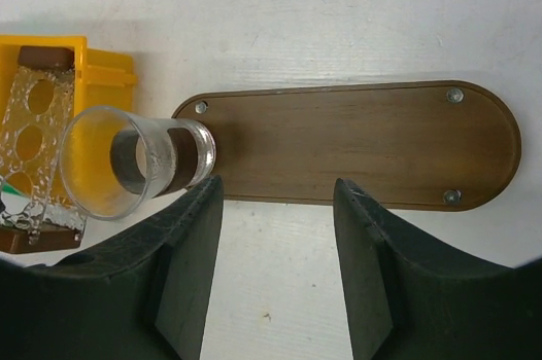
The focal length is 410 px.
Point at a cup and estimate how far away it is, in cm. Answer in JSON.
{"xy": [129, 159], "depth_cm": 35.4}
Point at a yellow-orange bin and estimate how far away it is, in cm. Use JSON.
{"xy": [104, 80], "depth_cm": 39.3}
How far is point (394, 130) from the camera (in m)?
0.320
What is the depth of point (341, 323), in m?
0.370
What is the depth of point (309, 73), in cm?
37.1
